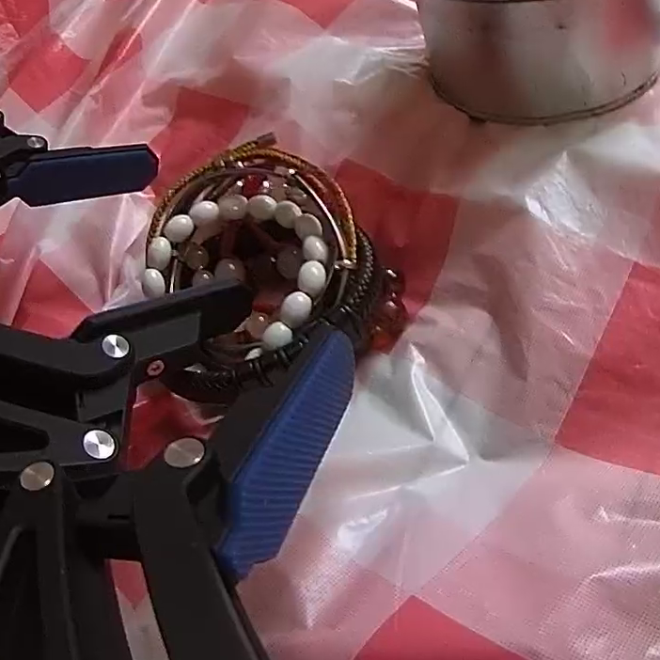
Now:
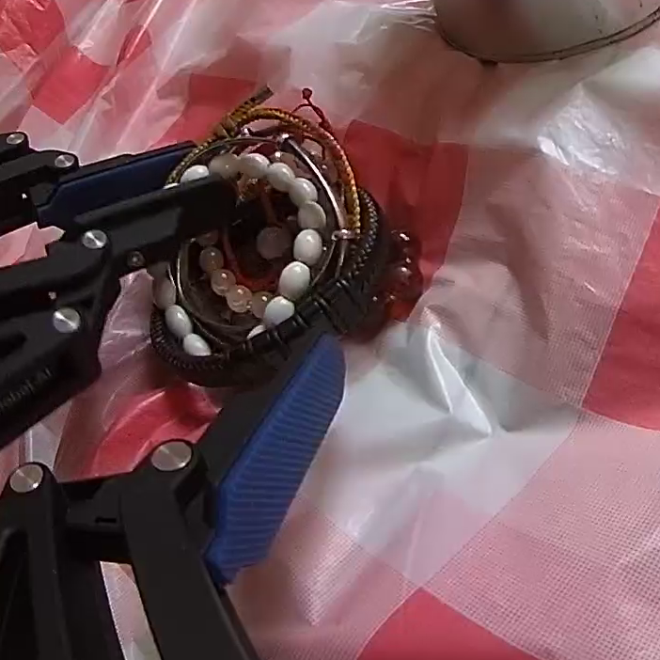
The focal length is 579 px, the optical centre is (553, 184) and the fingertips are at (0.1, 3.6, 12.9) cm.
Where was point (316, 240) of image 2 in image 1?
[320, 272]
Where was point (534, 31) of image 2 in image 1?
[525, 97]
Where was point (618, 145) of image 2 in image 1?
[596, 211]
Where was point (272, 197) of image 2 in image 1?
[272, 229]
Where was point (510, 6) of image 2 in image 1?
[506, 71]
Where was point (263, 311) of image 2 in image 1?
[262, 334]
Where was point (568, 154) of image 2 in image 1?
[552, 216]
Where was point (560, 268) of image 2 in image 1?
[540, 317]
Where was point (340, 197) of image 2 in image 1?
[335, 233]
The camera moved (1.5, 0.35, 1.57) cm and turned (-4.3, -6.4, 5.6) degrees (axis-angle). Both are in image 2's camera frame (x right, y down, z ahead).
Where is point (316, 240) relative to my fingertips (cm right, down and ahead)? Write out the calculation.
Same point in image 1: (320, 272)
Lens distortion: large, but it mostly cancels out here
Corrected for the turn = (320, 272) rotated by (4.3, 6.4, -5.6) degrees = (401, 244)
Disparity in x = 401 - 316 = 85 px
Pixels from centre = 401 - 553 = -152 px
Depth = (focal length × move right - pixels from centre × move ahead) / disparity = (579 × 1.5 - (-152) × 1.57) / 85 = (868.5 - (-238.64)) / 85 = 1107.14 / 85 = 13.0 cm
Right of the camera ≈ -5.7 cm
Down from the camera ≈ 1.3 cm
Offset = (right, down, depth) - fingertips = (-5.7, 1.3, 13.0) - (0.1, 3.6, 12.9) = (-5.8, -2.3, 0.1) cm
Is that point where the fingertips would close? no
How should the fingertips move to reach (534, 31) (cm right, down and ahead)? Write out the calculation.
Same point in image 1: (525, 97)
Lens distortion: small
Corrected for the turn = (525, 97) rotated by (4.3, 6.4, -5.6) degrees = (579, 52)
Disparity in x = 579 - 534 = 45 px
Pixels from centre = 579 - 553 = 26 px
Depth = (focal length × move right - pixels from centre × move ahead) / disparity = (579 × 1.5 - 26 × 1.57) / 45 = (868.5 - 40.82) / 45 = 827.68 / 45 = 18.4 cm
Right of the camera = (x - centre x) × depth / focal length = (534 - 553) × 18.4 / 579 = -0.6 cm
Down from the camera = (y - centre y) × depth / focal length = (31 - 184) × 18.4 / 579 = -4.9 cm
Offset = (right, down, depth) - fingertips = (-0.6, -4.9, 18.4) - (0.1, 3.6, 12.9) = (-0.7, -8.5, 5.5) cm
Is that point where the fingertips would close? no
